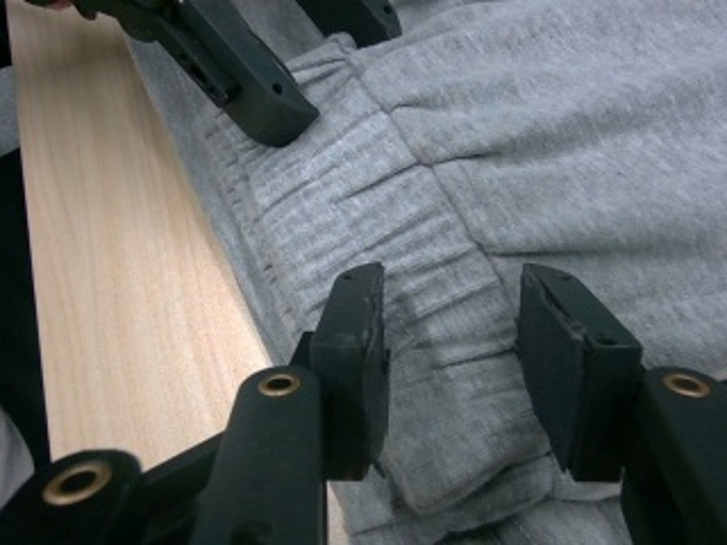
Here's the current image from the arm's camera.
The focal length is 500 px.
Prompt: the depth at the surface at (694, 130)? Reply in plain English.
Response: The z-distance from the camera to the surface at (694, 130) is 0.123 metres.

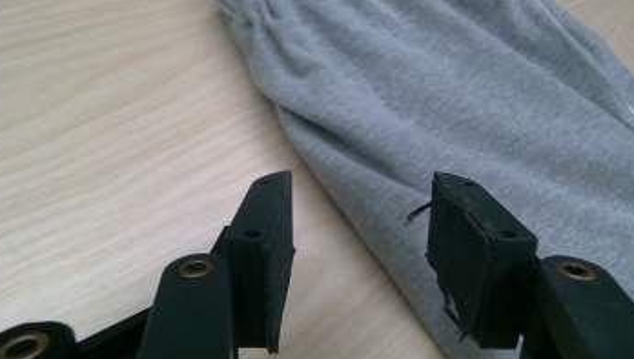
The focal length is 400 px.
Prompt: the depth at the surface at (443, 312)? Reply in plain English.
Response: The z-distance from the camera to the surface at (443, 312) is 0.131 metres.

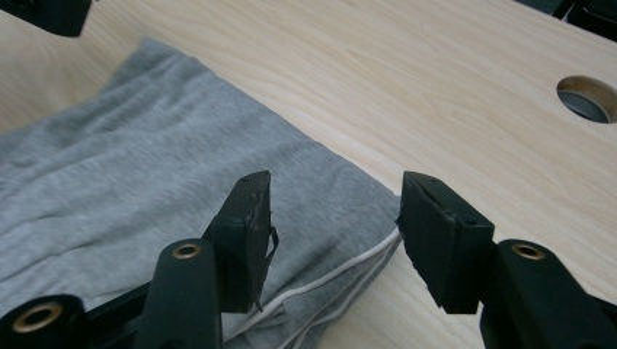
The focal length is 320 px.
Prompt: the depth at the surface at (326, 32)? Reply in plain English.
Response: The z-distance from the camera to the surface at (326, 32) is 0.277 metres.

